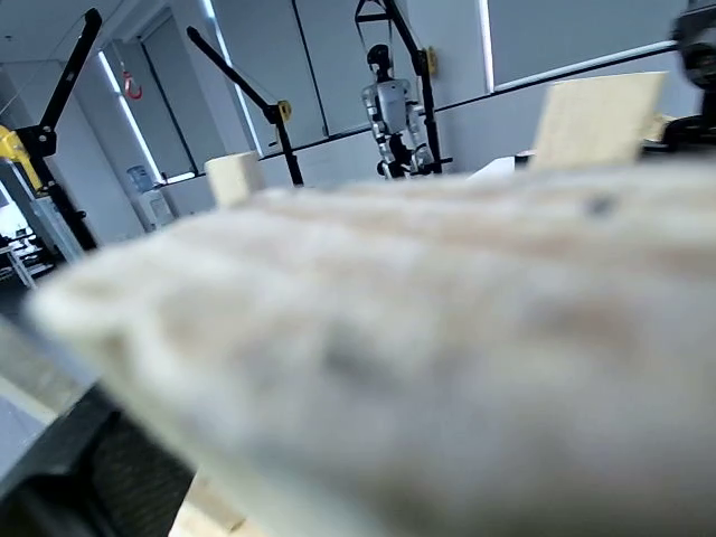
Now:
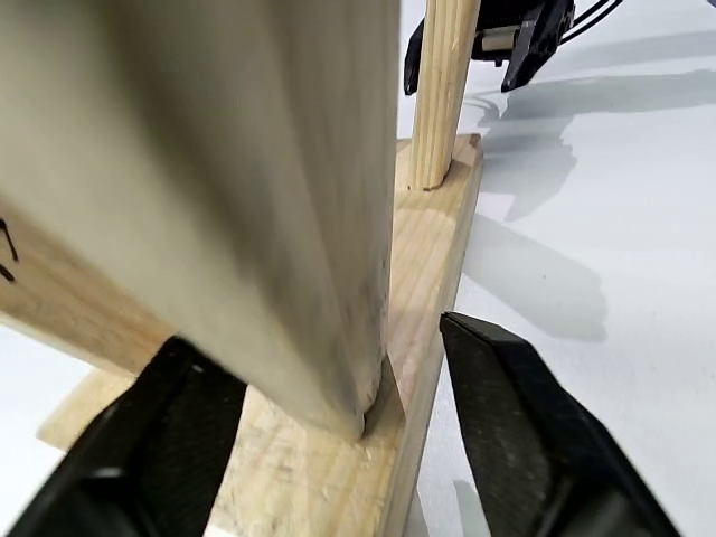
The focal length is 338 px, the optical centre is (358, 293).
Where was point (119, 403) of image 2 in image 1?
on the gripper
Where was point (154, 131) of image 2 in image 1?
moved
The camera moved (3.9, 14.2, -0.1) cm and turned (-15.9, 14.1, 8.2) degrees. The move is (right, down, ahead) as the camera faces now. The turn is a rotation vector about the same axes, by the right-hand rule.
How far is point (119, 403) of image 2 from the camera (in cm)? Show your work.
Same point in image 1: it moves with the camera, so can't triangulate
Depth by eye ≈ 5.9 cm
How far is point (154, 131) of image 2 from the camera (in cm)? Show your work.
Same point in image 1: it moved, so can't triangulate
Depth by eye ≈ 3.4 cm
